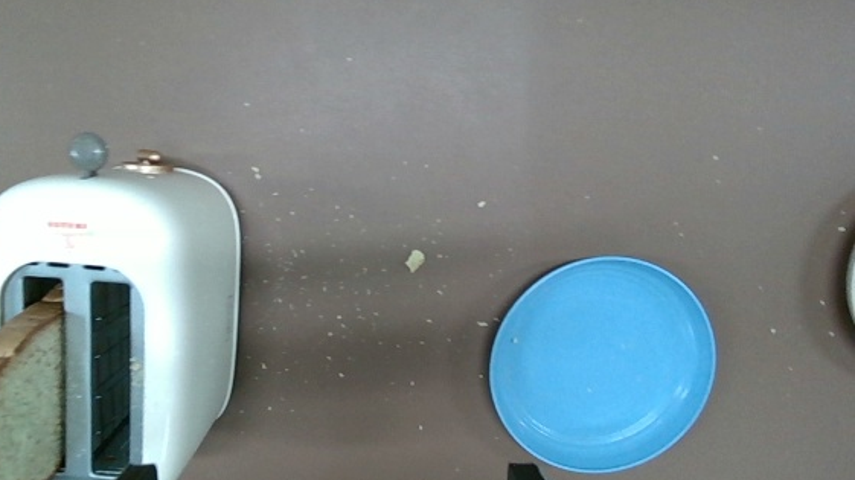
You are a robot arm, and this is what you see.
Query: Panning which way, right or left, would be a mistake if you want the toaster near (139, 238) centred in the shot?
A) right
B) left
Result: A) right
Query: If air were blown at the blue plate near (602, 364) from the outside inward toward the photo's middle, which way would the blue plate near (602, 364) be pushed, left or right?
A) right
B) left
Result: B) left
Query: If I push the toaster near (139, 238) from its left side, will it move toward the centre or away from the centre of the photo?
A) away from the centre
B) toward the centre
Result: B) toward the centre
